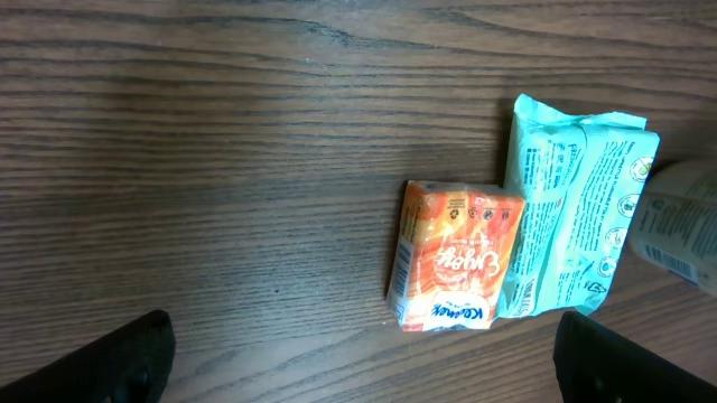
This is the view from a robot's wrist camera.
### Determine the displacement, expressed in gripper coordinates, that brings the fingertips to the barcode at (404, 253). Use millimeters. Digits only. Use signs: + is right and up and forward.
[23, -29, 79]

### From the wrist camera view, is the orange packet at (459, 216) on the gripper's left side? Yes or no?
No.

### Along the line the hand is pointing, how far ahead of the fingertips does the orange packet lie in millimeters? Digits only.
76

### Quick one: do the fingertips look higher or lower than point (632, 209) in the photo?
Lower.

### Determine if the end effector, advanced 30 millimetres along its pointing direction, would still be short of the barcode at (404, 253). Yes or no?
Yes.

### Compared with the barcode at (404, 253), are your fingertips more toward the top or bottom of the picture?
Bottom.

